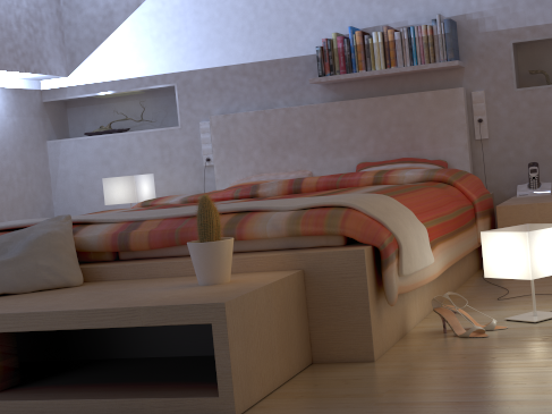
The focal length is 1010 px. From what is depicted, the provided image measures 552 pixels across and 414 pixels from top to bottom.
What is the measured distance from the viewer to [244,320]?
2.74 meters

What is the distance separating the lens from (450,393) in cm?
267

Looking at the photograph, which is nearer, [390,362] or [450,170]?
[390,362]

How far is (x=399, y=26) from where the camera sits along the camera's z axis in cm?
611

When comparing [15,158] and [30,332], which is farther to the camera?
[15,158]

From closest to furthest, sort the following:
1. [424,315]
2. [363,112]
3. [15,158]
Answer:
1. [424,315]
2. [363,112]
3. [15,158]

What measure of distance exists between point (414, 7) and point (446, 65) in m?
0.49

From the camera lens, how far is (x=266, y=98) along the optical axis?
644 cm

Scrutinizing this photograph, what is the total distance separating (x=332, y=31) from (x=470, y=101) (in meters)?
0.98

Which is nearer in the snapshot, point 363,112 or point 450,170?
point 450,170

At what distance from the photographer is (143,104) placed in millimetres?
7083

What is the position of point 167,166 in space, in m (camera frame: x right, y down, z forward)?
(-0.72, -0.27, 6.72)

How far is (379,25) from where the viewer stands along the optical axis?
616cm

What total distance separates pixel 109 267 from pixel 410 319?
3.61 feet

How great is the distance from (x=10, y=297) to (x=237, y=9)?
11.9 ft

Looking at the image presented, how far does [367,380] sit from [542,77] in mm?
3731

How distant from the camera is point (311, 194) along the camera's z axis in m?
4.51

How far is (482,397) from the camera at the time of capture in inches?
102

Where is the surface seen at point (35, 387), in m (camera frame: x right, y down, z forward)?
(-0.72, 0.54, 3.03)

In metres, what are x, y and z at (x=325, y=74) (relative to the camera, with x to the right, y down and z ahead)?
(0.30, -0.81, 6.09)

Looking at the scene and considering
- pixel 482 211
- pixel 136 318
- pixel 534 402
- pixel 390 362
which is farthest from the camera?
pixel 482 211

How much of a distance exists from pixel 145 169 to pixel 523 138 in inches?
98.4

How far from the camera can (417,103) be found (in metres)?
6.01
